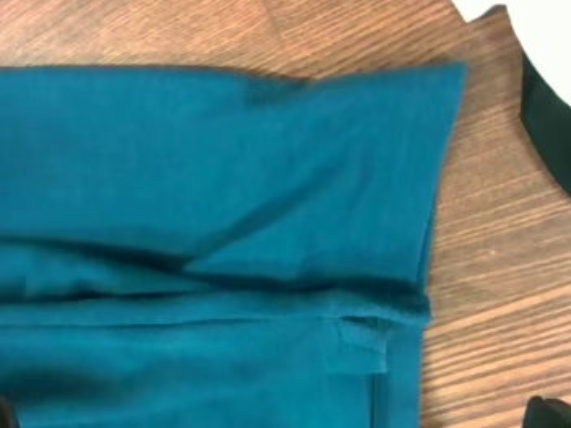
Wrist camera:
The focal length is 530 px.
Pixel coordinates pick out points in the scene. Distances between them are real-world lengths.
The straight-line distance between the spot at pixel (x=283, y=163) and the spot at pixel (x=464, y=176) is 0.088 m.
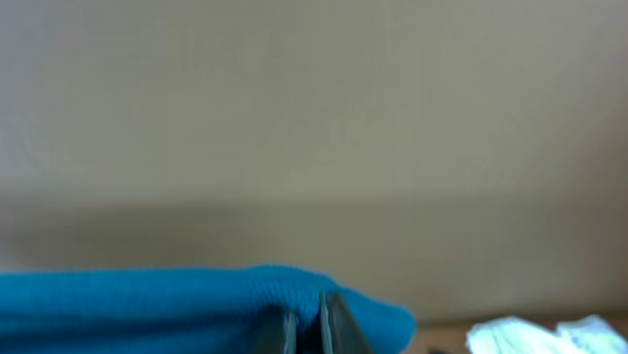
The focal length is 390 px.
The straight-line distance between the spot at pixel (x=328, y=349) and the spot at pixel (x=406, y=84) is 0.278 m.
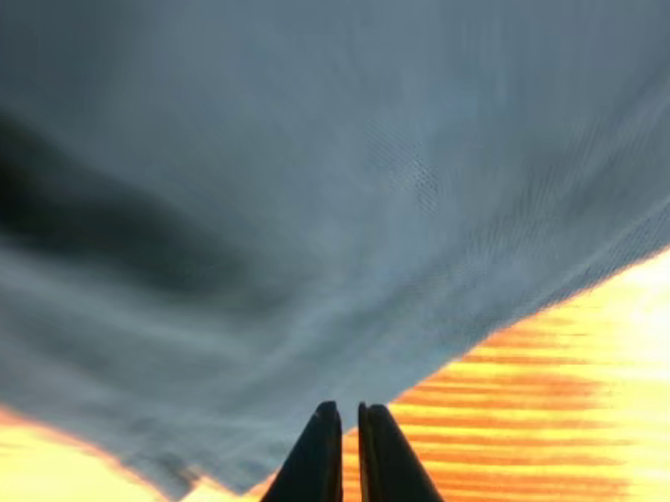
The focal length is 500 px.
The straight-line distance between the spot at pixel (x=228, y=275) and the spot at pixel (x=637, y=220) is 0.108 m.
